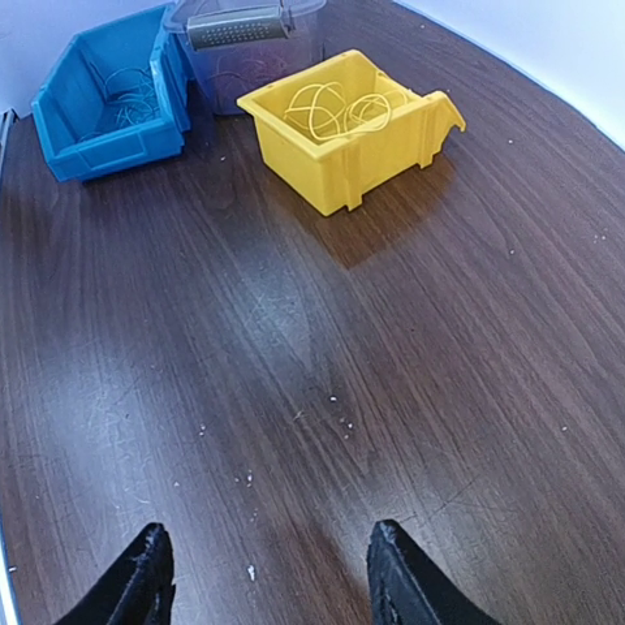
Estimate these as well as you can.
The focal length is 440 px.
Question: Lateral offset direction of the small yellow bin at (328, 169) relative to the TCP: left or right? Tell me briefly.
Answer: From what I can see, right.

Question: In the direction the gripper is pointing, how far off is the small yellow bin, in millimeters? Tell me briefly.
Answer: Something like 275 mm.

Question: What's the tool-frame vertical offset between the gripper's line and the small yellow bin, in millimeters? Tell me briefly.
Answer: Move 55 mm up.

